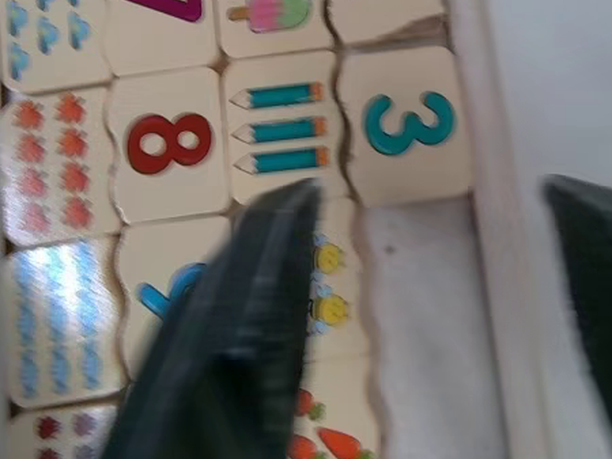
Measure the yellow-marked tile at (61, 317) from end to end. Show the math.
Actual size ≈ 3.5 cm
Opposite edges: (57, 246), (67, 402)
Size in pixels = √((67 - 57)² + (402 - 246)²) = 156 px
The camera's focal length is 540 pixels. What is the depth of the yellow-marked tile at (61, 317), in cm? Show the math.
Depth = focal length × actual size / size in pixels = 540 × 3.5 / 156 = 12.1 cm
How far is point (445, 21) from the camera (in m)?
0.13
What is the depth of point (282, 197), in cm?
10.3
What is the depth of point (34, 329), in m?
0.12
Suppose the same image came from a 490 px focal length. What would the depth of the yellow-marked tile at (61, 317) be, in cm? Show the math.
Depth = focal length × actual size / size in pixels = 490 × 3.5 / 156 = 11.0 cm
